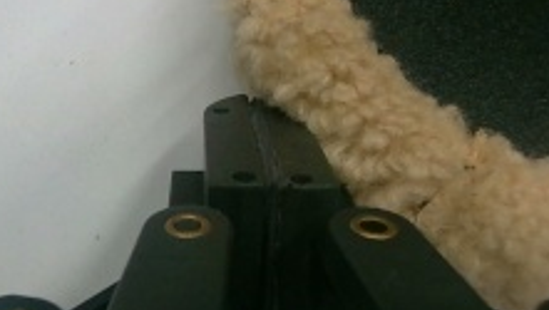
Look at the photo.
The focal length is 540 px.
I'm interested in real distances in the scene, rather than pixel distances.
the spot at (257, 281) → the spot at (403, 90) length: 2 inches
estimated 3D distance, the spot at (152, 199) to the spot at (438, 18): 3 inches
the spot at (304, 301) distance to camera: 3 inches
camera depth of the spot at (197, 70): 5 inches
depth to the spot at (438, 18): 5 inches
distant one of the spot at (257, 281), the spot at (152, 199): the spot at (152, 199)
